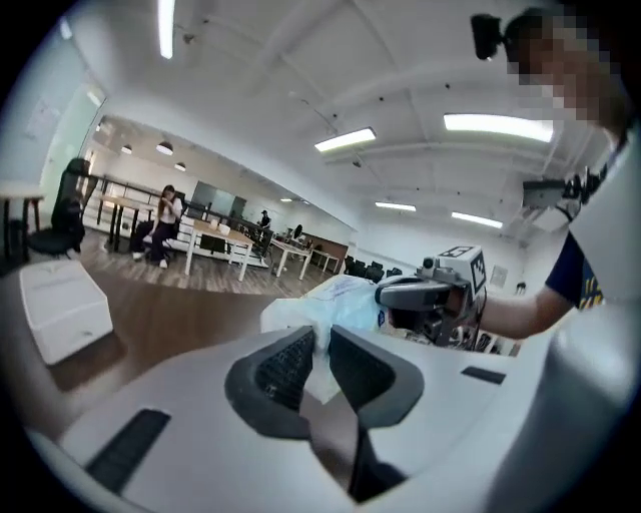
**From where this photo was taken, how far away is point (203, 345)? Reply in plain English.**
The camera is separated from point (203, 345) by 31 centimeters.

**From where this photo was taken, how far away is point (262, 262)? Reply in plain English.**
The camera is separated from point (262, 262) by 389 centimeters.

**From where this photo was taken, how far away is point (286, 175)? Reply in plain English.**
The camera is separated from point (286, 175) by 357 centimeters.

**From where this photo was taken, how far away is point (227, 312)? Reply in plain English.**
The camera is separated from point (227, 312) by 50 centimeters.

